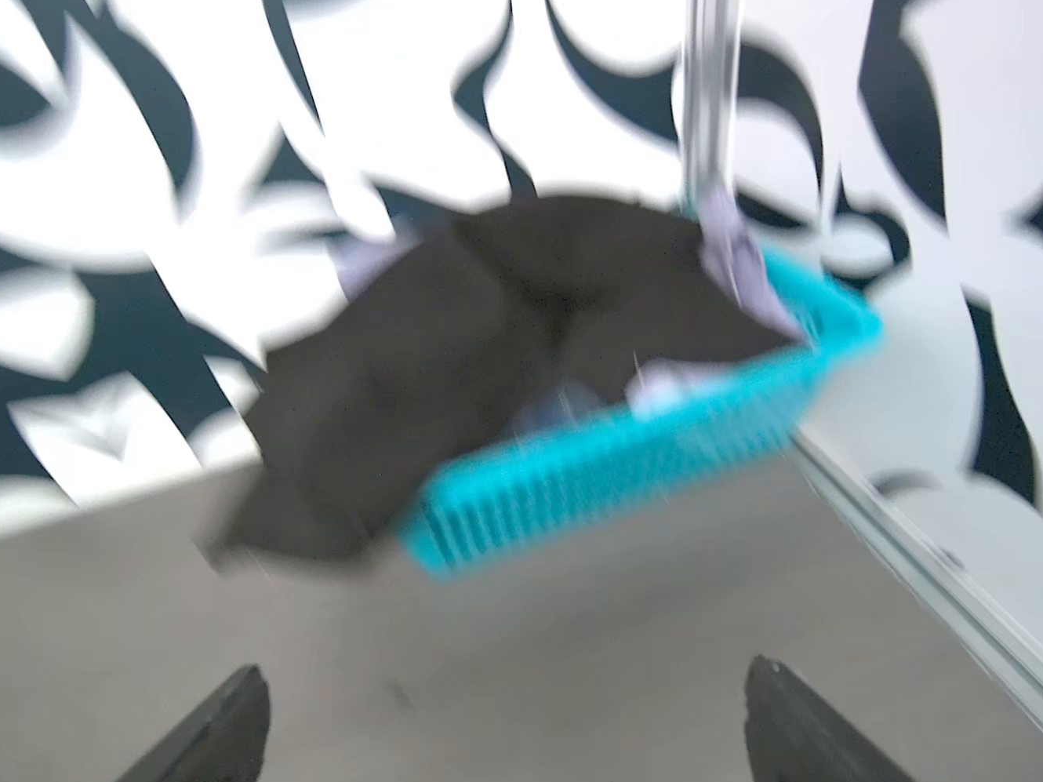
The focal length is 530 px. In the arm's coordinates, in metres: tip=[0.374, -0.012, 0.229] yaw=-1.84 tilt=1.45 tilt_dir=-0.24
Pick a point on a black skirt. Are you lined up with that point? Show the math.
Black skirt: at (444, 333)
Where the gripper would land, going straight down: below the image
Gap right in the image ≈ -0.056 m
Gap up in the image ≈ 0.250 m
Image right, in the arm's axes = (cos(yaw), sin(yaw)) = (cos(-1.84), sin(-1.84)) = (-0.266, -0.964)
Image up, in the arm's axes = (-sin(yaw), cos(yaw)) = (0.964, -0.266)
Move = gap right × image right + gap up × image up = -0.056 × (-0.266, -0.964) + 0.250 × (0.964, -0.266) = (0.256, -0.013) m
Target = tip + move = (0.374, -0.012) + (0.256, -0.013) = (0.630, -0.025) m
Length of the move = √(0.256² + (-0.013)²) = 0.256 m
Lined up (within 0.02 m)? 0.256 ≥ 0.02, so no
